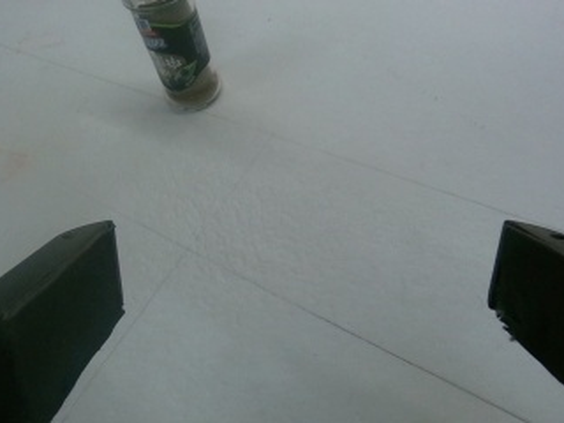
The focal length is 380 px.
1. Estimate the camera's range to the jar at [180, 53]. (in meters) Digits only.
0.230
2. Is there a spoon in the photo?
No, there isn't.
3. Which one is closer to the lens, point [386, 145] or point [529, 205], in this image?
point [529, 205]
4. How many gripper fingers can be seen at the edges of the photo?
Two gripper fingers can be seen.
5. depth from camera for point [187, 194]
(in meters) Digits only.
0.227
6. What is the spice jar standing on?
The spice jar is standing on a white surface with thin lines across it.
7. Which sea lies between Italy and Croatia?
The Adriatic Sea lies between Italy and Croatia.
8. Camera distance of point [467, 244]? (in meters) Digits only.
0.192
